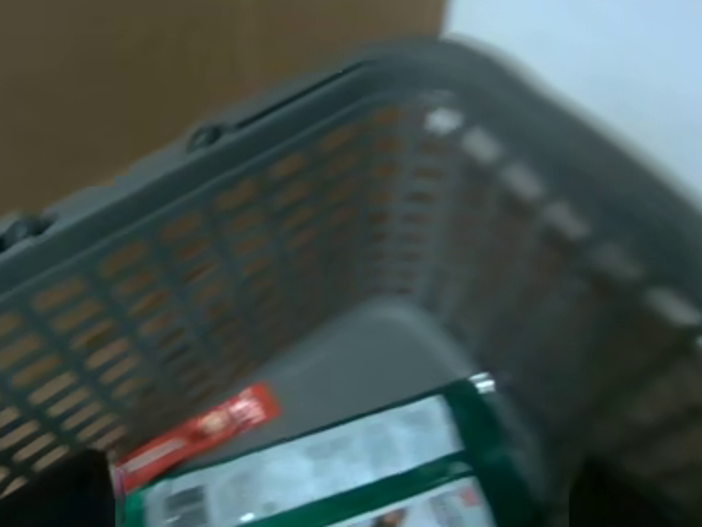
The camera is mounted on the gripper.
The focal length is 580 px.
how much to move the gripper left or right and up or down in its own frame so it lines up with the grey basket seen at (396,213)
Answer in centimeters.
3.8 cm to the right and 7.8 cm down.

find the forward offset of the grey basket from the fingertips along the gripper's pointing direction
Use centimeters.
34.8 cm.

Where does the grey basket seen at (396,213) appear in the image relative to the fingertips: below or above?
Above.

